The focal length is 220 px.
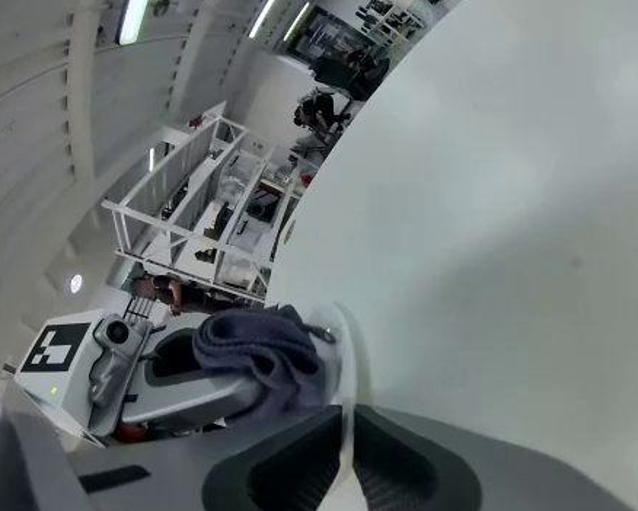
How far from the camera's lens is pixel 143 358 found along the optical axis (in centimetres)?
13.9

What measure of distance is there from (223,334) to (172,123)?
438.4 cm

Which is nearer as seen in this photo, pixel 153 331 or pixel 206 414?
pixel 206 414

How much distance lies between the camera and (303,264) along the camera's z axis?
1.142ft

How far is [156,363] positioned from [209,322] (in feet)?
0.247

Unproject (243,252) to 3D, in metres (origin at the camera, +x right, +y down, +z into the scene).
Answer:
(-0.635, -0.034, 1.854)

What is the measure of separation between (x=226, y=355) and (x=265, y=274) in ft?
6.847

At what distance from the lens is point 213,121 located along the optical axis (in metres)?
2.842

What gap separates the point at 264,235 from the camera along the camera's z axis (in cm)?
220.4

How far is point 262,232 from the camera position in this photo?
2208 millimetres

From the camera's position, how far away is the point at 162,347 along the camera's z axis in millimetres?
150

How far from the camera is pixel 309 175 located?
3.761m

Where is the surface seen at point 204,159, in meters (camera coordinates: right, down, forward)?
(-1.790, -1.541, 3.269)

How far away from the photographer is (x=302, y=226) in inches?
17.12

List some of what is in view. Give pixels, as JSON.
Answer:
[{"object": "cloth", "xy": [258, 344]}]

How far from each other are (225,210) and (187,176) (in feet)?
4.796
